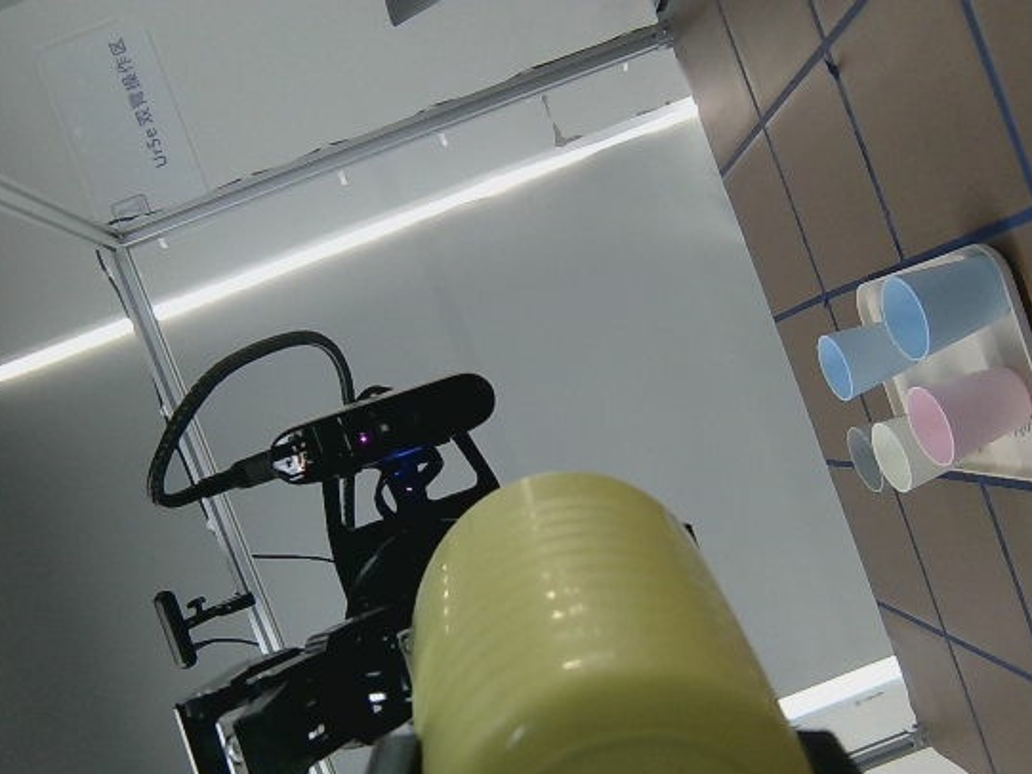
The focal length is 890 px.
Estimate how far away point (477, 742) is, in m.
0.121
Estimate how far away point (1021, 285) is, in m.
0.738
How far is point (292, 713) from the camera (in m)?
0.245
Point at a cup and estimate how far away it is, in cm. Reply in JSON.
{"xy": [958, 414], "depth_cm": 77.6}
